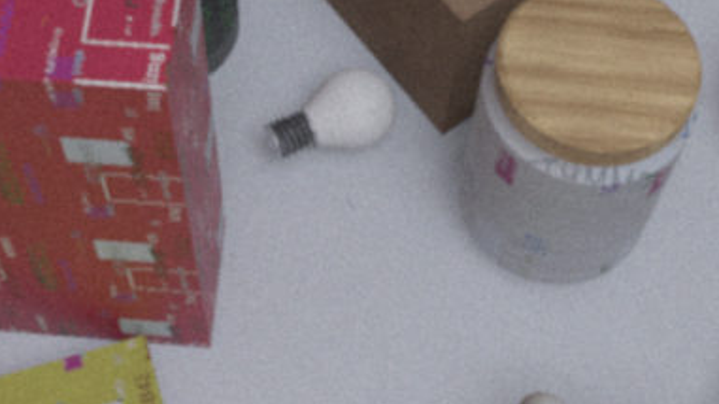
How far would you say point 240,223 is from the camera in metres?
0.568

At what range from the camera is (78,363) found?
1.722 feet

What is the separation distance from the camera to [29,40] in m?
0.372

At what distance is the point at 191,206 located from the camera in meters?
0.444

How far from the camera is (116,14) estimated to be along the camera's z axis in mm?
377

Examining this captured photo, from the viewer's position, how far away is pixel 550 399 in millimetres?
462
